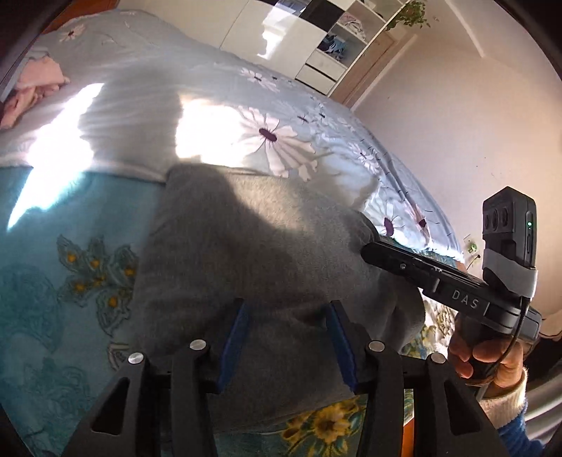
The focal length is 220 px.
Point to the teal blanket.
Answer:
(53, 264)

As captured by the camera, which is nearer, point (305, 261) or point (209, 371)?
point (209, 371)

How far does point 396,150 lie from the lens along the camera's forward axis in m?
2.146

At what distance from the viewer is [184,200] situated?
0.153m

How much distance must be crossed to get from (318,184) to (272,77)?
93.2 centimetres

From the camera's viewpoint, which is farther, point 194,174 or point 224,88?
point 224,88

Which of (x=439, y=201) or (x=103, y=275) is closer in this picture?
(x=103, y=275)

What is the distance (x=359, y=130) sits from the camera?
2.951 feet

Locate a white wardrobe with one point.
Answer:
[281,35]

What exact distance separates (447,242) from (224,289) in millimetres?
676

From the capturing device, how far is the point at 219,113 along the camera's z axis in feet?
1.043

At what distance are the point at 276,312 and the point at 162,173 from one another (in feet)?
0.596

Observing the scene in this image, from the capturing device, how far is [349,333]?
88 mm

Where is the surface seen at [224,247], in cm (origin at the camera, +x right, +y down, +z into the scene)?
(-3.9, 0.0, 13.7)

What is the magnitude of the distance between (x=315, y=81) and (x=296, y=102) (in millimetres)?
1228

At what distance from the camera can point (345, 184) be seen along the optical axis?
0.357 meters

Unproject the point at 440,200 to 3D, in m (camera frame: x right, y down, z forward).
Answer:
(1.493, -0.453, 1.648)

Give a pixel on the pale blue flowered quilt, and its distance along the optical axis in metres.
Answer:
(281,148), 0.334 metres

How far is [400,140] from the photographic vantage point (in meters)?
2.086

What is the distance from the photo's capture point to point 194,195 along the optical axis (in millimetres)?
156

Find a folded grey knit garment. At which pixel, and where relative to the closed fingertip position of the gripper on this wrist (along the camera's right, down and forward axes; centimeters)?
[246, 246], offset (-2.4, -3.6, 1.0)
